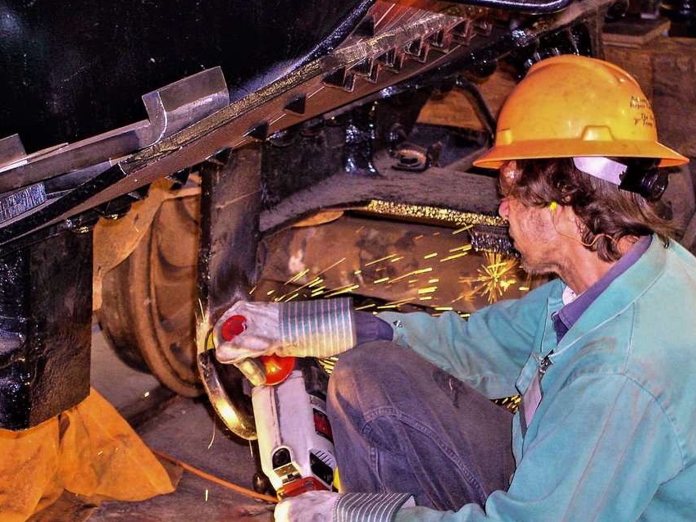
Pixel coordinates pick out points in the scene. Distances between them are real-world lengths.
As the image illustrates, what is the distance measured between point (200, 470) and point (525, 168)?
6.30 ft

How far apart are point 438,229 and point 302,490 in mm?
1165

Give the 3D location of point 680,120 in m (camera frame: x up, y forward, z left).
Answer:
(0.54, 3.49, -1.27)

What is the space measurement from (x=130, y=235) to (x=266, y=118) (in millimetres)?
1062

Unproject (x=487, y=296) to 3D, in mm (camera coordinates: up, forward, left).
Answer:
(-122, 3199, -483)

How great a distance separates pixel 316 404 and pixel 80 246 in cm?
86

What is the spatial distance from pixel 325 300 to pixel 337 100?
1.98ft

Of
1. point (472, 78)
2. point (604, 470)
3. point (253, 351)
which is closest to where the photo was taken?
point (604, 470)

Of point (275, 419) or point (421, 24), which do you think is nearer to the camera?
point (421, 24)

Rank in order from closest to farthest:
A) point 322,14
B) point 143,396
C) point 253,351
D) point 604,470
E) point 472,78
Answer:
1. point 604,470
2. point 322,14
3. point 253,351
4. point 472,78
5. point 143,396

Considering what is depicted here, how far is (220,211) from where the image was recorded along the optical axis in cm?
267

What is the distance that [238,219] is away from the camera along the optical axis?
275 centimetres

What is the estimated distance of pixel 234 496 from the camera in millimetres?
3320

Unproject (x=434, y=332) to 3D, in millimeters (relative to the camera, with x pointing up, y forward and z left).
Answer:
(-205, 2662, -248)

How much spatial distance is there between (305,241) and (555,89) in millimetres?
1345

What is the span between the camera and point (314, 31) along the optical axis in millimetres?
2111

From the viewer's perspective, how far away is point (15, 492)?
3.03 meters

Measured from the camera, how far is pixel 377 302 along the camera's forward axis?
347 cm

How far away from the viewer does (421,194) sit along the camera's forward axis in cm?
304

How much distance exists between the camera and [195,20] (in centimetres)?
195

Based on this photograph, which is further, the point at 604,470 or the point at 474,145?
the point at 474,145

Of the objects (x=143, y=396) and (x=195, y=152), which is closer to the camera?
(x=195, y=152)

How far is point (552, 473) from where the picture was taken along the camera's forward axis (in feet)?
5.92
